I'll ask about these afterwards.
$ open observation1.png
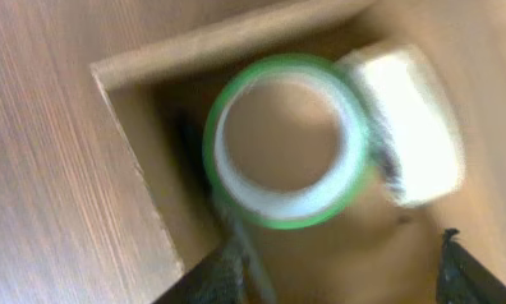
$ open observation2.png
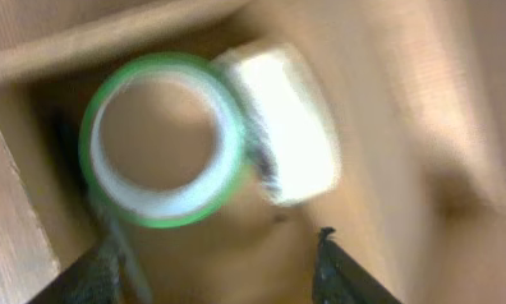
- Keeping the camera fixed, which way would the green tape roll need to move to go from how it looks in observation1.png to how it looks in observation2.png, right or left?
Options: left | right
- left
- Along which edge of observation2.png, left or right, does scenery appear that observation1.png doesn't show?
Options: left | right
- right
